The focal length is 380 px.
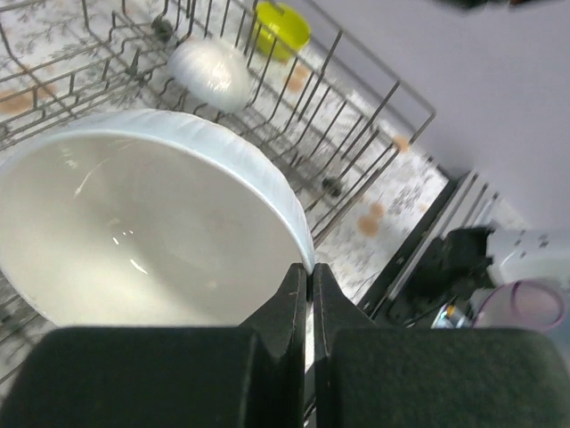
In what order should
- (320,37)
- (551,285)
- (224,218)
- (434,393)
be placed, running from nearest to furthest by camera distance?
(434,393) < (224,218) < (551,285) < (320,37)

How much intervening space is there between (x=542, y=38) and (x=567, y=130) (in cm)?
16.8

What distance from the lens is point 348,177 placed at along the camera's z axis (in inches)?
26.33

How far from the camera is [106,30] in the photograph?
0.636m

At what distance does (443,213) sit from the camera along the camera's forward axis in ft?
2.320

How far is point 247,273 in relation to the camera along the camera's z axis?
0.198 meters

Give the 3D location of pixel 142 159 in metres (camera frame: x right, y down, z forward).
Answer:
(-0.064, -0.025, 0.180)

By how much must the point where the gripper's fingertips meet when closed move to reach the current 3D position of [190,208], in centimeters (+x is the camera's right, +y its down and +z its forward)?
(-5.9, -2.3, 5.1)

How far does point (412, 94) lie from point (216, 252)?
0.692 metres

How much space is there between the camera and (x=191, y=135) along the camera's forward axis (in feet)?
0.436

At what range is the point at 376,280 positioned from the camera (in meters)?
0.594

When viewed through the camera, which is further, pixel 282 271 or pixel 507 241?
pixel 507 241

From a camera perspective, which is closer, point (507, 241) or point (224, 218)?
point (224, 218)

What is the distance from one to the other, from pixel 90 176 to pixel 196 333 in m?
0.161

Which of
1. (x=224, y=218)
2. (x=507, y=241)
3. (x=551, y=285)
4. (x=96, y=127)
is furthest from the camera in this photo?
(x=551, y=285)

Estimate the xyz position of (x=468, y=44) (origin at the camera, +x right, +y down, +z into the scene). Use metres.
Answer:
(0.327, -0.303, 0.656)

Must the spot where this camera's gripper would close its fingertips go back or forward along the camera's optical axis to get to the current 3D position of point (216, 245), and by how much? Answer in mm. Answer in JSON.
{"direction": "forward", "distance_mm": 55}

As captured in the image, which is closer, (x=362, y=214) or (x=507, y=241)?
(x=507, y=241)

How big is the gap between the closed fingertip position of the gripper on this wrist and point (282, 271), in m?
0.036

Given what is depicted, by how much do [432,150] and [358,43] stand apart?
0.269 m

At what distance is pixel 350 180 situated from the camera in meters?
0.667

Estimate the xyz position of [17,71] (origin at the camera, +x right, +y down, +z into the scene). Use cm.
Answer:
(-36.4, -19.4, 55.5)

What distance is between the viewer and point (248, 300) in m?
0.196

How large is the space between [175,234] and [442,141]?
72.9 cm

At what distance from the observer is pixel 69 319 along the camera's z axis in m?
0.176

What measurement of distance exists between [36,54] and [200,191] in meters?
0.538

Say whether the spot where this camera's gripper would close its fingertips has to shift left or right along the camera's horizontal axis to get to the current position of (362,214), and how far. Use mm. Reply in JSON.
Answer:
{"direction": "right", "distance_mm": 120}
